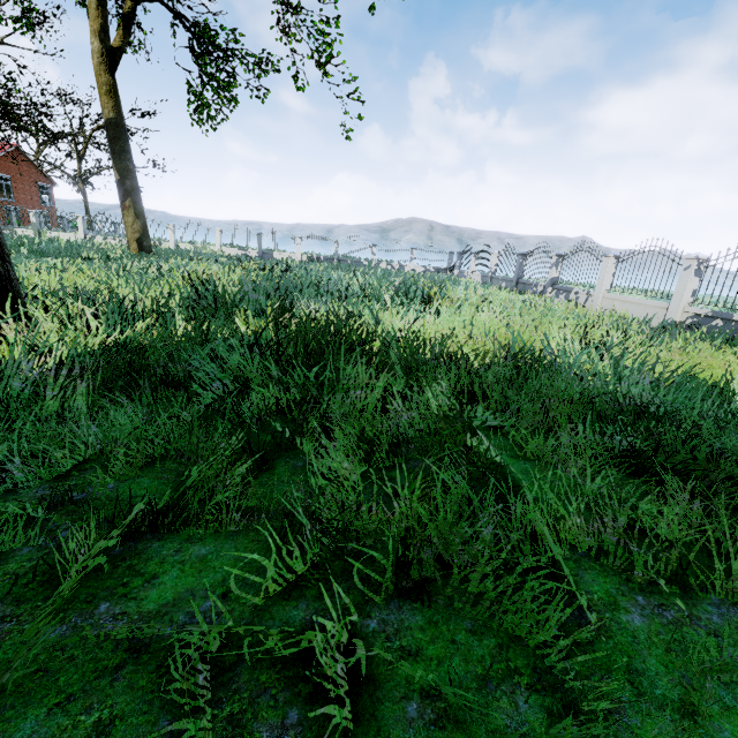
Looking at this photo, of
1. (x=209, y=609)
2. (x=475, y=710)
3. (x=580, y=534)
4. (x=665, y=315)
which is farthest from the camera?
(x=665, y=315)

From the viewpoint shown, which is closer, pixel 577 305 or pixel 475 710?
pixel 475 710

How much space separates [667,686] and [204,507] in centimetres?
236

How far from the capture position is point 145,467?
101 inches

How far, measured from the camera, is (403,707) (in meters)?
1.34

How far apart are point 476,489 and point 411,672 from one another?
1415 millimetres

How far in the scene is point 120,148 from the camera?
1888 cm

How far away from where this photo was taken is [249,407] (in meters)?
3.39

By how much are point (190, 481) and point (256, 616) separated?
40.0 inches

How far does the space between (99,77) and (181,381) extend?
22.5 meters

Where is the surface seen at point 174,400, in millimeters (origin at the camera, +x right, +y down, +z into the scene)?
(-1781, 291, 3383)

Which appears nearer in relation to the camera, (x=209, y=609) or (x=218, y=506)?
(x=209, y=609)

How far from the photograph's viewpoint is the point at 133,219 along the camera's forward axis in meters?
20.0

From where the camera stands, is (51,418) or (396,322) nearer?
(51,418)

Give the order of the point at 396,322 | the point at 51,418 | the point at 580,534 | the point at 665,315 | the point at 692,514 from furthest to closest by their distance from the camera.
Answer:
1. the point at 665,315
2. the point at 396,322
3. the point at 51,418
4. the point at 692,514
5. the point at 580,534

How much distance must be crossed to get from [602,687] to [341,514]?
1.27 m

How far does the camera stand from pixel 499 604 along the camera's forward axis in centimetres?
175

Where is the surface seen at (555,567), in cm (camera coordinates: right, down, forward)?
(102, 109, 203)

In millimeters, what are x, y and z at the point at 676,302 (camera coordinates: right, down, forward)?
(8523, -1839, 10234)

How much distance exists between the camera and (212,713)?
4.17 ft

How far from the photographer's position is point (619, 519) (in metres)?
2.14

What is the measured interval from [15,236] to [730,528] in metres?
38.3

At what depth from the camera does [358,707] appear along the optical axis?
1324 millimetres
